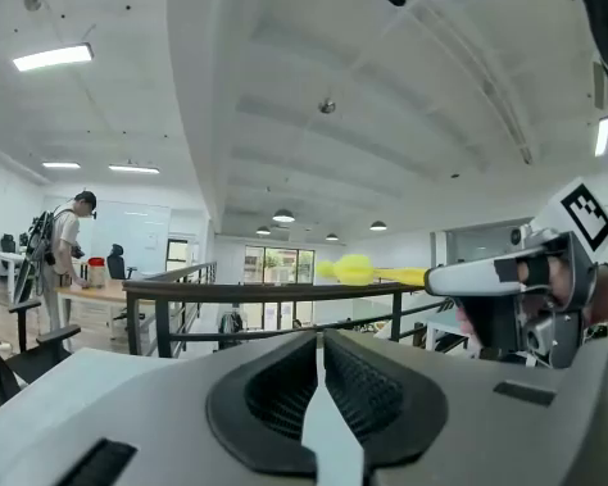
The camera's distance to point [323, 253] comes out to 7.7 m.
As for point [461, 290] and the brush at [357, 268], the farther away is the brush at [357, 268].
Taking depth into account, point [473, 286] and the brush at [357, 268] are 0.1 m apart.
Of point [341, 275] and point [473, 150], the more distant from the viewpoint is point [473, 150].
